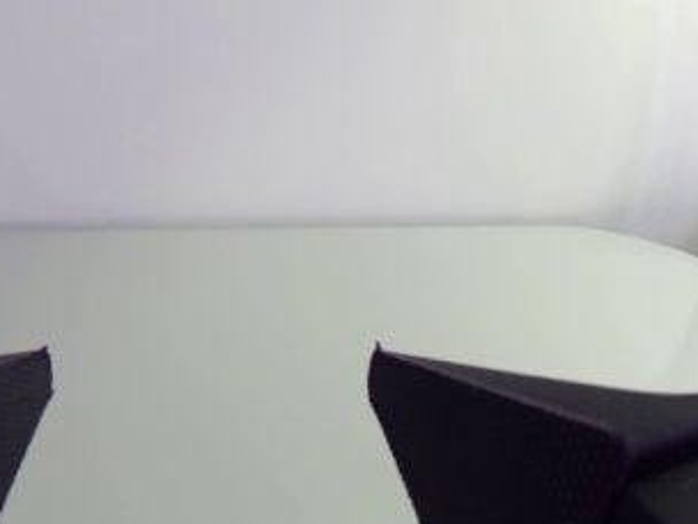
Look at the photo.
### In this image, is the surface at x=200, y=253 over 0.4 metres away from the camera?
yes

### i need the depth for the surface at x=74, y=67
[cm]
57.7 centimetres

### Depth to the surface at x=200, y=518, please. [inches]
12.7 inches

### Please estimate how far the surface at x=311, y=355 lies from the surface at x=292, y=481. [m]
0.163 metres

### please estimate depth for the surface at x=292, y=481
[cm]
36.9 centimetres

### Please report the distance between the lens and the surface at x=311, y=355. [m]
0.515 metres

